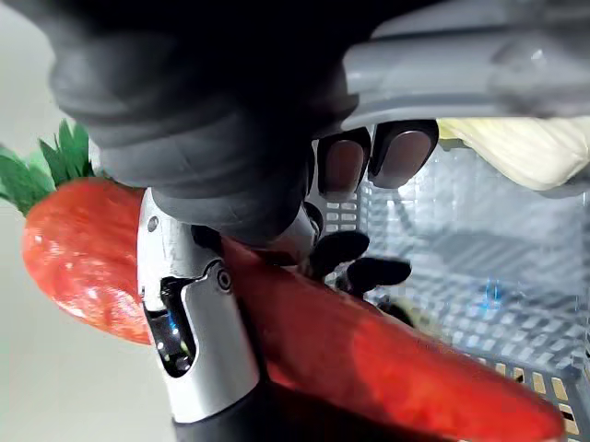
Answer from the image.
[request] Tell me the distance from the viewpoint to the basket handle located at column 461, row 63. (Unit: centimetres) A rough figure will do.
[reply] Approximately 6 cm.
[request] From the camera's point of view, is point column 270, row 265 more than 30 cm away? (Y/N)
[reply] N
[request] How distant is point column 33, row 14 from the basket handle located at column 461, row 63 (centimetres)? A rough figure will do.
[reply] Roughly 8 cm in a straight line.
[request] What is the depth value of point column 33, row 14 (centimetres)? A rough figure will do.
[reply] I'd estimate 4 cm.
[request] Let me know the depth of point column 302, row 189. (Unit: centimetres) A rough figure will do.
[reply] I'd say 9 cm.
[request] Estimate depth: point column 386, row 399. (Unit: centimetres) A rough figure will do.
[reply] Somewhere near 11 cm.
